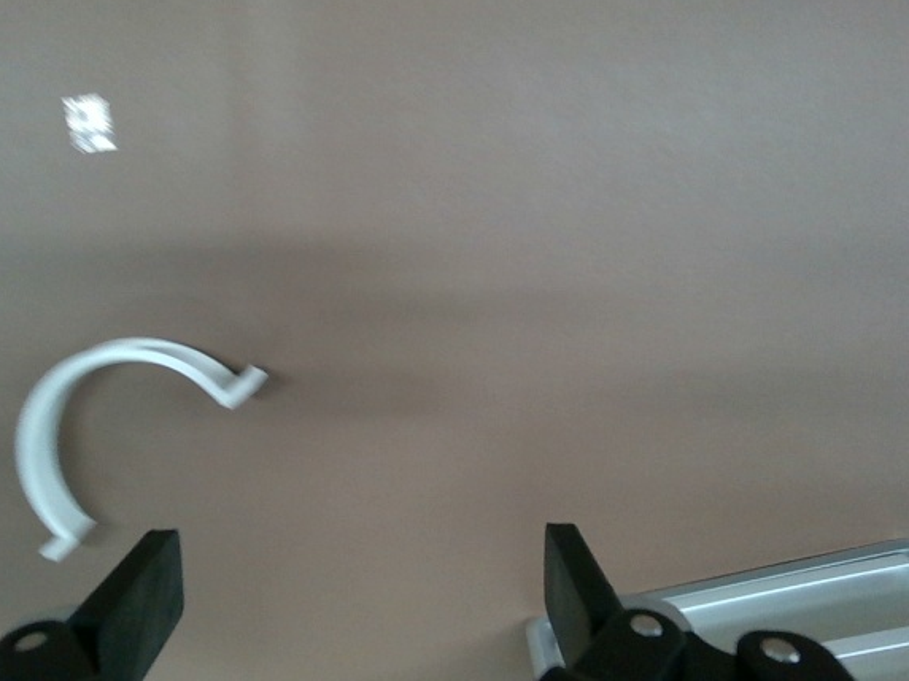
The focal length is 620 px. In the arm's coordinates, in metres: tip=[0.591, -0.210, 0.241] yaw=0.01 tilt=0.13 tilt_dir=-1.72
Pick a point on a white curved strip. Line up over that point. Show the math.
White curved strip: at (40, 432)
Spot straight below the gripper: (397, 319)
Gap right in the picture ~ -0.244 m
Gap up in the picture ~ -0.073 m
Picture right, in the arm's axes = (cos(yaw), sin(yaw)) = (cos(0.01), sin(0.01)) = (1.000, 0.010)
Picture up, in the arm's axes = (-sin(yaw), cos(yaw)) = (-0.010, 1.000)
Move = gap right * picture right + gap up * picture up = -0.244 * (1.000, 0.010) + (-0.073) * (-0.010, 1.000) = (-0.243, -0.075) m
New position = tip + move = (0.591, -0.210) + (-0.243, -0.075) = (0.348, -0.285) m
Length of the move = sqrt((-0.243)**2 + (-0.075)**2) = 0.254 m
Lined up before the move (within 0.02 m)? 0.254 >= 0.02, so no
